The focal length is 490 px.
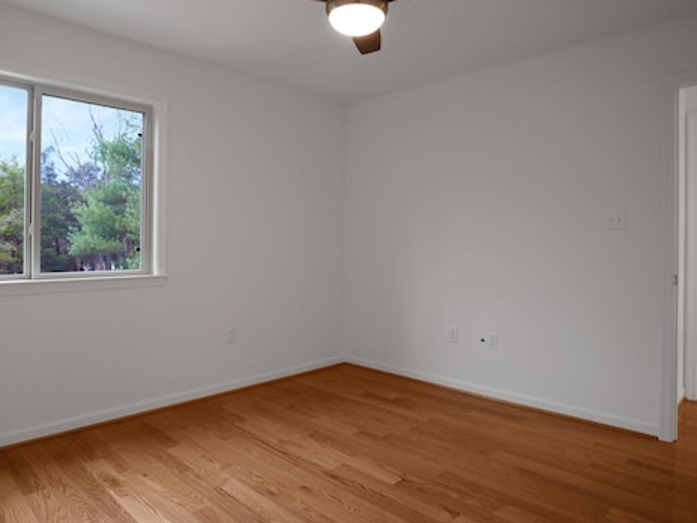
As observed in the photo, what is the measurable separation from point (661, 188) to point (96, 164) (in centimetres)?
362

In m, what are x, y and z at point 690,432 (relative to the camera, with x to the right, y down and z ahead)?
(2.14, 1.07, 3.32)

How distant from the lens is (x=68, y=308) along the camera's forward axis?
2901 millimetres

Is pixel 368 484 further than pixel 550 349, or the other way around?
pixel 550 349

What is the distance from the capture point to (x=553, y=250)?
3.59 metres

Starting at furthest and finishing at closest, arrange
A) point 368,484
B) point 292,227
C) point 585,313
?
1. point 292,227
2. point 585,313
3. point 368,484

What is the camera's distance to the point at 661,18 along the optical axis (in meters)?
3.04

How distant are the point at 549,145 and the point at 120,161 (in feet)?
9.98

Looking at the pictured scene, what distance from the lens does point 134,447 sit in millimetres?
2764

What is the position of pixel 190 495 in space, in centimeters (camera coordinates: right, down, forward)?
(-75, 110, 228)

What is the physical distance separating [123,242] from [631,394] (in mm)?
3511

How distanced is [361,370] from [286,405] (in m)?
1.16

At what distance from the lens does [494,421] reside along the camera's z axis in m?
3.40

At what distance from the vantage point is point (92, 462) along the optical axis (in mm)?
2556

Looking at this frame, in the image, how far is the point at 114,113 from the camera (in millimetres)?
3222

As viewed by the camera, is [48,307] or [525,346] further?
[525,346]

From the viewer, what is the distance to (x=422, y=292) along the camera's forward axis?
169 inches

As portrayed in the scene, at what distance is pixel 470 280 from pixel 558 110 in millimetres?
1398

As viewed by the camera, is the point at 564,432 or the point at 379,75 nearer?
the point at 564,432

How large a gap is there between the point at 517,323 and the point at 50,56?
365 centimetres

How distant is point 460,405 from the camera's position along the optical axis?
371cm

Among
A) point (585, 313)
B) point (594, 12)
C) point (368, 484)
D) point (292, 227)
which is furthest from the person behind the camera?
point (292, 227)

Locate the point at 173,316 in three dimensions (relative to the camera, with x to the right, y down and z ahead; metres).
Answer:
(-1.28, 0.40, 3.46)
